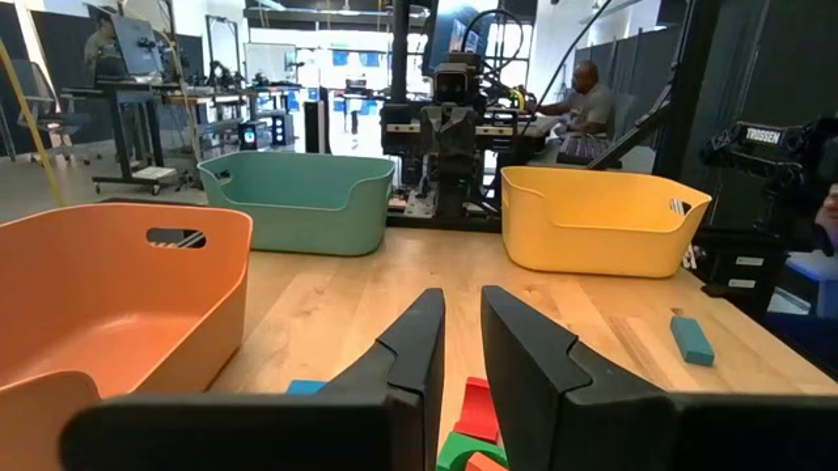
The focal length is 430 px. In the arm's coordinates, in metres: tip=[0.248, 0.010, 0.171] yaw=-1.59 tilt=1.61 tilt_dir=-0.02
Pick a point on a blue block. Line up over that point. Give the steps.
Blue block: pixel (694, 346)
Where the gripper would land: below the image
Offset right in the image ≈ 0.263 m
Offset up in the image ≈ 0.264 m
Image right, in the arm's axes = (cos(yaw), sin(yaw)) = (cos(-1.59), sin(-1.59)) = (-0.019, -1.000)
Image up, in the arm's axes = (-sin(yaw), cos(yaw)) = (1.000, -0.019)
Move = offset right * image right + offset up * image up = 0.263 * (-0.019, -1.000) + 0.264 * (1.000, -0.019) = (0.259, -0.268) m
Goal = tip + move = (0.248, 0.010) + (0.259, -0.268) = (0.507, -0.258) m
Length of the move = sqrt(0.259^2 + (-0.268)^2) = 0.373 m
Lined up before moving (within 0.02 m)? 0.373 >= 0.02, so no
